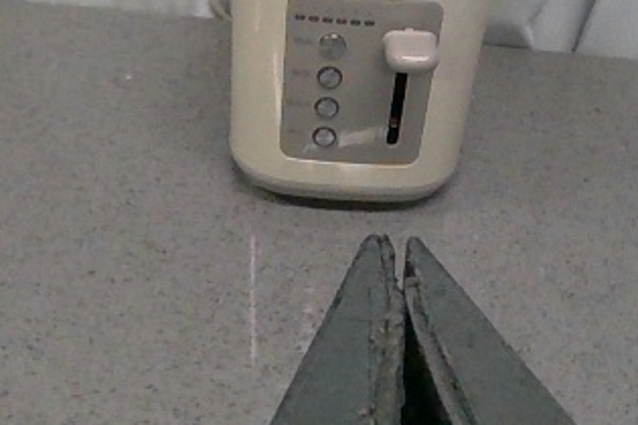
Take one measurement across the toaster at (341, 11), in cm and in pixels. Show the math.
Actual size ≈ 14.2 cm
Edge pixels: (231, 6), (484, 18)
Size in the image = √((484 - 231)² + (18 - 6)²) = 253 px
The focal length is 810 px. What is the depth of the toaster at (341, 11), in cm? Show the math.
Distance from the camera = focal length × actual size / size in the image = 810 × 14.2 / 253 = 45.5 cm
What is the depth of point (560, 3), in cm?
70.1
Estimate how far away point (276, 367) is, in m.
0.416
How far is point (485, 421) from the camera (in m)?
0.068
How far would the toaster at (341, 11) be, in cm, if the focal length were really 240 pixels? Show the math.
Distance from the camera = focal length × actual size / size in the image = 240 × 14.2 / 253 = 13.5 cm
